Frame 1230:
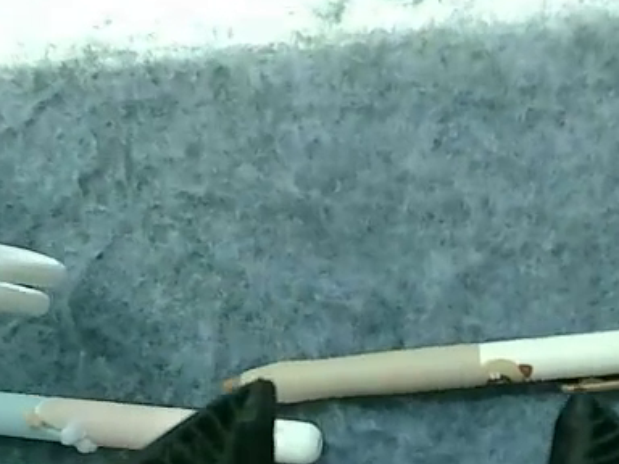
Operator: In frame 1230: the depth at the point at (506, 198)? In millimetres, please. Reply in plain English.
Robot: Estimated at 185 millimeters.
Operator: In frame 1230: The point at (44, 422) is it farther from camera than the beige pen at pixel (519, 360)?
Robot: yes
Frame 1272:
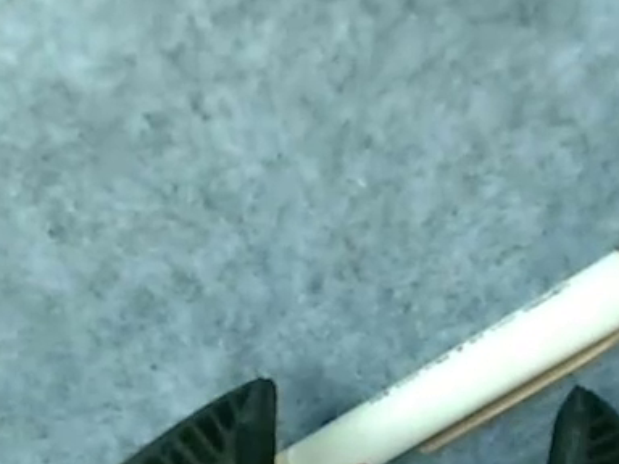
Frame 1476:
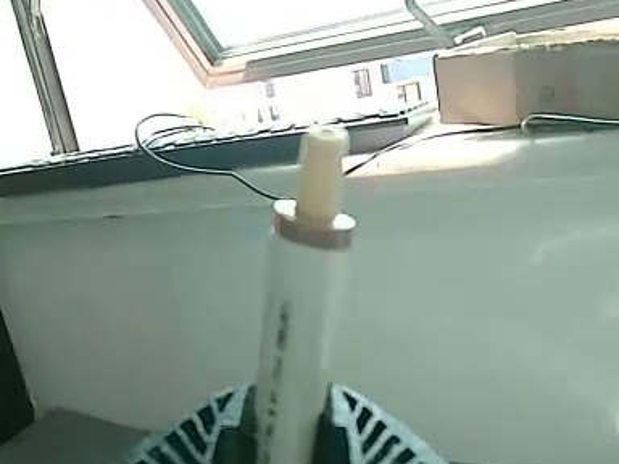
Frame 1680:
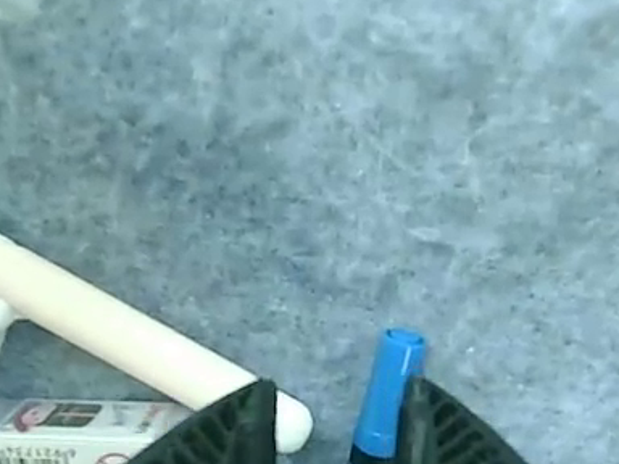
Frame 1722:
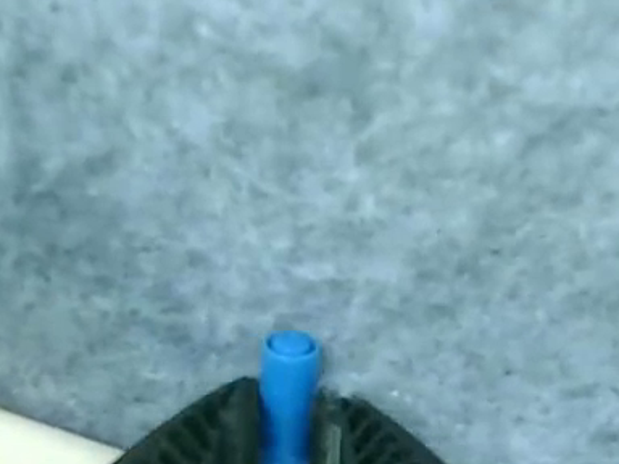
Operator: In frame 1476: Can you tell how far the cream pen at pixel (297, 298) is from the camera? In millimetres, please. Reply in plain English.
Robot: Close to 110 millimeters.
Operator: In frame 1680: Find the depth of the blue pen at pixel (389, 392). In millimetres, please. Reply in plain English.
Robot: I'd say 142 millimeters.
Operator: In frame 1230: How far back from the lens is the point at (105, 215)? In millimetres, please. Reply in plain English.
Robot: It's about 210 millimeters away.
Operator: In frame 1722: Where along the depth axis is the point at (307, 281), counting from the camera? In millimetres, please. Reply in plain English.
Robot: I'd say 114 millimeters.
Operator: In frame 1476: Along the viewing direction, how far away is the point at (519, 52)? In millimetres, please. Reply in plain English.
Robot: The point at (519, 52) sits about 478 millimeters away.
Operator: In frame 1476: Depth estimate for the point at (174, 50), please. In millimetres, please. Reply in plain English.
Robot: Close to 1020 millimeters.
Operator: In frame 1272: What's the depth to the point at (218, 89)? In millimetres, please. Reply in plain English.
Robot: About 108 millimeters from the camera.
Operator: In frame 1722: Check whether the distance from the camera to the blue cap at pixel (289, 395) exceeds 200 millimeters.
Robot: no
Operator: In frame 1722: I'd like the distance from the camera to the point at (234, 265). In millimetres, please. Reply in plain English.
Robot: Roughly 113 millimeters.
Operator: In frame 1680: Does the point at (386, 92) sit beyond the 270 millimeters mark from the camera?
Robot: no
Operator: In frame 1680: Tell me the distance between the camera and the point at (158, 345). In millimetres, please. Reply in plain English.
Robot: Approximately 146 millimeters.
